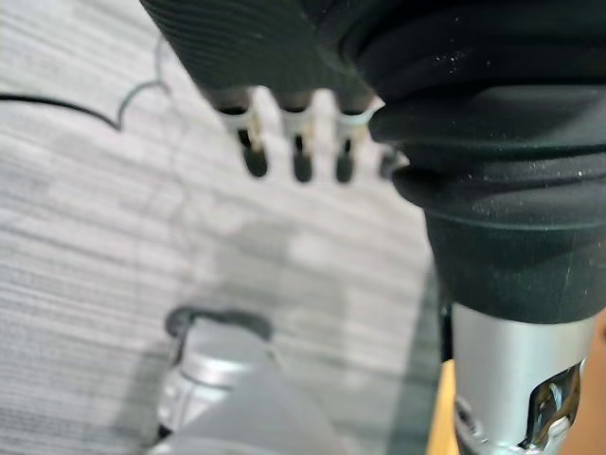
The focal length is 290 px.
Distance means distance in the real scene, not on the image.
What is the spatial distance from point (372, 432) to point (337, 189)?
21.32 inches

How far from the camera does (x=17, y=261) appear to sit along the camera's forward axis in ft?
1.46

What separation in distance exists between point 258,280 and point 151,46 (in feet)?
1.63

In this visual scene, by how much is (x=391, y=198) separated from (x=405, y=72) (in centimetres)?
68.1

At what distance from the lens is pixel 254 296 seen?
0.57 metres

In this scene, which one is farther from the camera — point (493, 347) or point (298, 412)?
point (298, 412)

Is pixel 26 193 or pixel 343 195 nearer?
pixel 26 193

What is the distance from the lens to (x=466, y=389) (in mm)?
86

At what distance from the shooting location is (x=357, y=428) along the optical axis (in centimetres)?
61.5

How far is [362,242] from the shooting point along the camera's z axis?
2.205 ft

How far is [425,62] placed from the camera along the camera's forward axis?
5.9 cm

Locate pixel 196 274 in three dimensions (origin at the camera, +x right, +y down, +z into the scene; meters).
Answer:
(-0.216, 0.071, 0.536)

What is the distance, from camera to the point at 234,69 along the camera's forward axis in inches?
4.03

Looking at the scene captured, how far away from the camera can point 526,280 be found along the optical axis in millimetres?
62

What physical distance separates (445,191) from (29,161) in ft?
2.12

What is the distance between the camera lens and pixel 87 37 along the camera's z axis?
0.52 metres

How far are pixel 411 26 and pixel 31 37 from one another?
2.392ft

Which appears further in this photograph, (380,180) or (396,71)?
(380,180)

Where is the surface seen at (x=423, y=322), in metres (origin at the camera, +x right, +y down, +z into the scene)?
(0.274, 0.211, 0.706)

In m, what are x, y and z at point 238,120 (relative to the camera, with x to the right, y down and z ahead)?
(-0.040, -0.063, 0.157)

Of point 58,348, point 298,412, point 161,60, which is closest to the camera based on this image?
point 298,412

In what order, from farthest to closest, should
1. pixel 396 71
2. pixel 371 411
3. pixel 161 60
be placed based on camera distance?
1. pixel 371 411
2. pixel 161 60
3. pixel 396 71

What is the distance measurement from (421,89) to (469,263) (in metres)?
0.04
